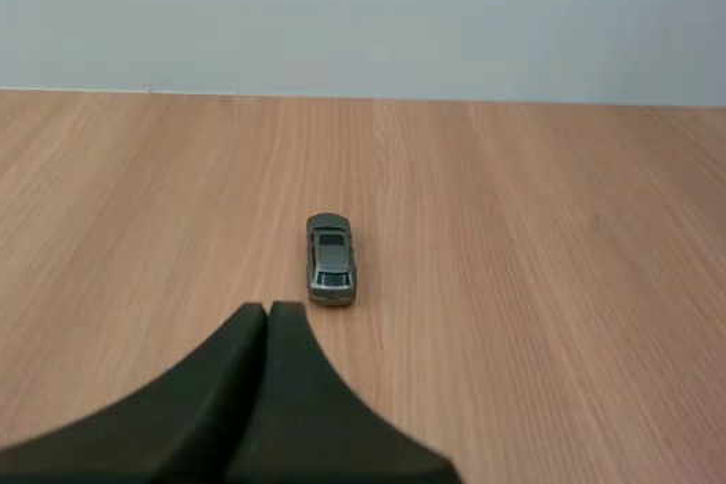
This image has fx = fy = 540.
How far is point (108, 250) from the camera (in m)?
0.32
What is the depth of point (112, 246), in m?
0.32
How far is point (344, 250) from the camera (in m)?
0.29
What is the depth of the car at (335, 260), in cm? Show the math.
Real size ≈ 2.5 cm
Endpoints: (308, 260), (353, 260)
Size in the image = 353 - 308 = 45 px
Depth = focal length * real size / size in the image = 540 * 2.5 / 45 = 30.0 cm
